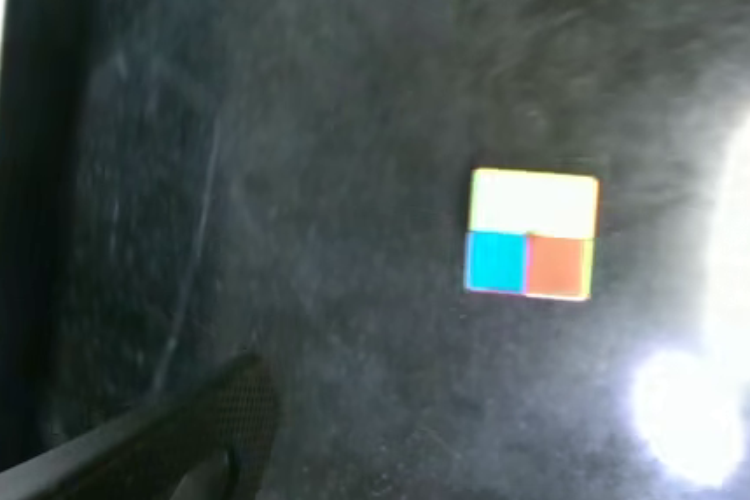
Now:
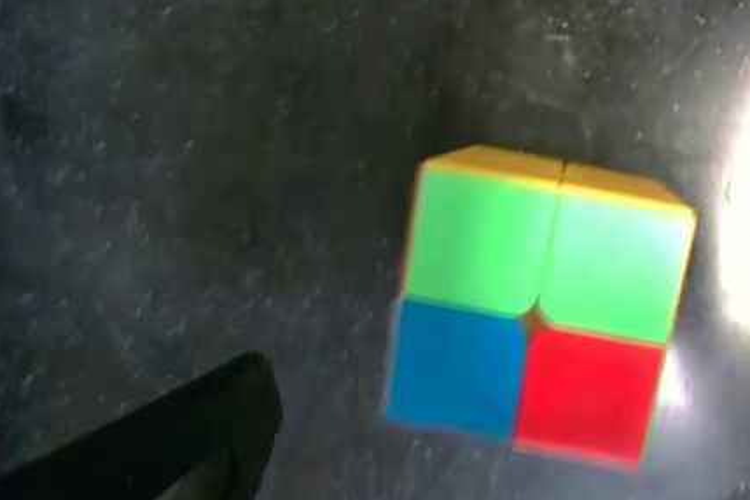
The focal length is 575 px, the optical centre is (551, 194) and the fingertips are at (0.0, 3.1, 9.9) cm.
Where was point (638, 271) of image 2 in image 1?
[575, 208]
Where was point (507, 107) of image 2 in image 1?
[512, 150]
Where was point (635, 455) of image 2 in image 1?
[579, 294]
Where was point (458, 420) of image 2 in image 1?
[500, 283]
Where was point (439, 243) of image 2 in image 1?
[487, 204]
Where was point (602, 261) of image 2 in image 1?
[558, 205]
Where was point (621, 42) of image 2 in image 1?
[568, 112]
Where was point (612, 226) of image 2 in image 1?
[560, 188]
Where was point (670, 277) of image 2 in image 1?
[590, 208]
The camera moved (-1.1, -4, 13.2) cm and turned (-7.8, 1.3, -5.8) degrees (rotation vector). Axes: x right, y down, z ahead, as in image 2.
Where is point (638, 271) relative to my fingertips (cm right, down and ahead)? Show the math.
Same point in image 1: (575, 208)
Lens distortion: small
Corrected for the turn = (575, 208) rotated by (7.8, -1.3, 5.8) degrees = (564, 131)
Parallax in y = 131 − 271 = -140 px
Pixels from centre = 131 − 194 = -63 px
Depth = (focal length × move down − pixels from centre × move ahead) ÷ parallax = (575 × (-4) − (-63) × 13.2) ÷ (-140) = (-2300 − (-831.6)) ÷ (-140) = -1468.4 ÷ (-140) = 10.5 cm
Right of the camera = (x − centre x) × depth ÷ focal length = (638 − 551) × 10.5 ÷ 575 = 1.6 cm
Down from the camera = (y − centre y) × depth ÷ focal length = (271 − 194) × 10.5 ÷ 575 = 1.4 cm
From the fingertips = (right, down, depth) − fingertips = (1.6, 1.4, 10.5) − (0.0, 3.1, 9.9) = (1.6, -1.7, 0.6) cm
Between the fingers? maybe
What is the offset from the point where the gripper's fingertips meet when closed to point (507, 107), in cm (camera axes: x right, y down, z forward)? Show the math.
Same point in image 1: (512, 150)
Lens distortion: small
Corrected for the turn = (512, 150) rotated by (7.8, -1.3, 5.8) degrees = (507, 65)
Parallax in y = 65 − 107 = -42 px
Pixels from centre = 65 − 194 = -129 px
Depth = (focal length × move down − pixels from centre × move ahead) ÷ parallax = (575 × (-4) − (-129) × 13.2) ÷ (-42) = (-2300 − (-1702.8)) ÷ (-42) = -597.2 ÷ (-42) = 14.2 cm
Right of the camera = (x − centre x) × depth ÷ focal length = (507 − 551) × 14.2 ÷ 575 = -1.1 cm
Down from the camera = (y − centre y) × depth ÷ focal length = (107 − 194) × 14.2 ÷ 575 = -2.1 cm
From the fingertips = (right, down, depth) − fingertips = (-1.1, -2.1, 14.2) − (0.0, 3.1, 9.9) = (-1.1, -5.2, 4.3) cm
Between the fingers? no
